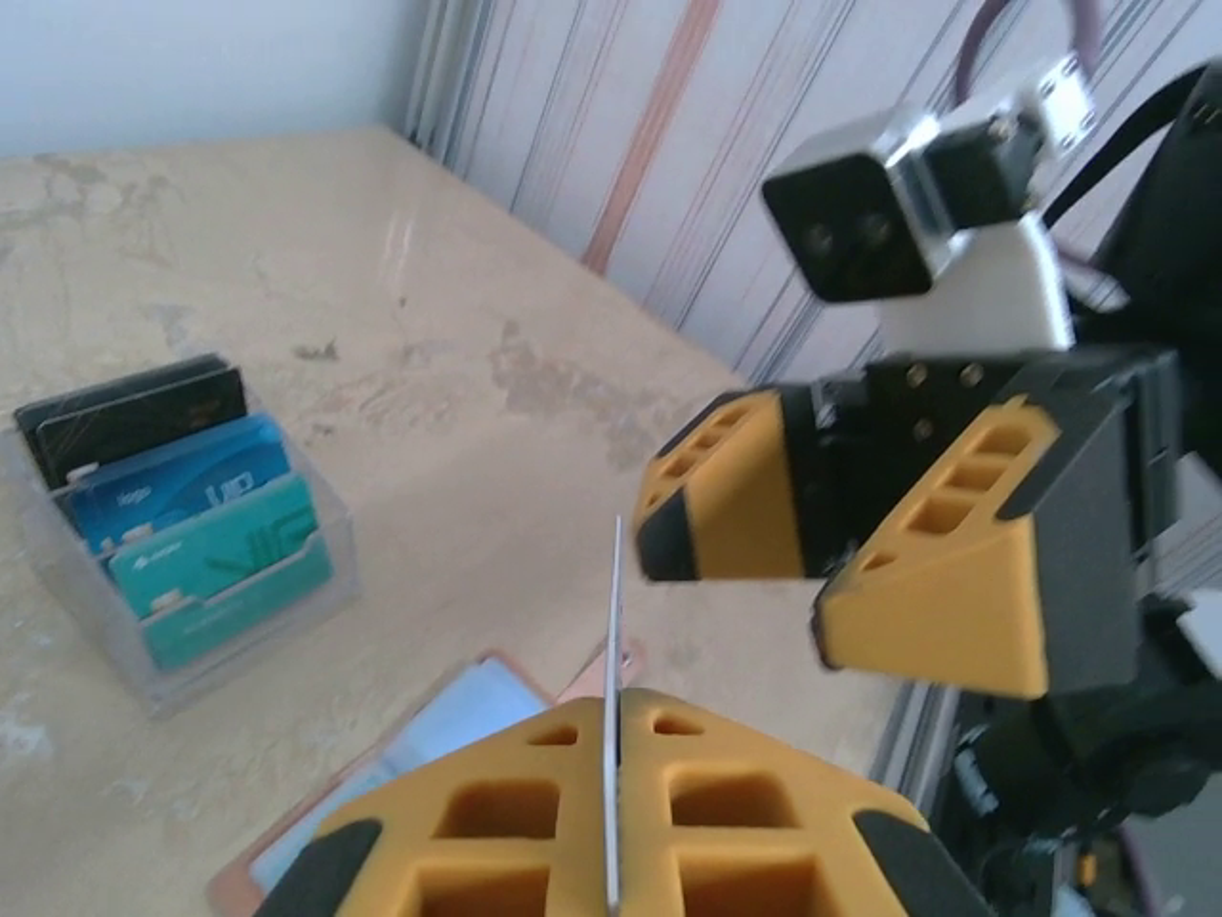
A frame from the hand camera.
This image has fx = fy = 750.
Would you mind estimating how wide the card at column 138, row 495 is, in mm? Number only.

32

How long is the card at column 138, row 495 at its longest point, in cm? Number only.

9.2

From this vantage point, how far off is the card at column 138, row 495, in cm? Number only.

31.1

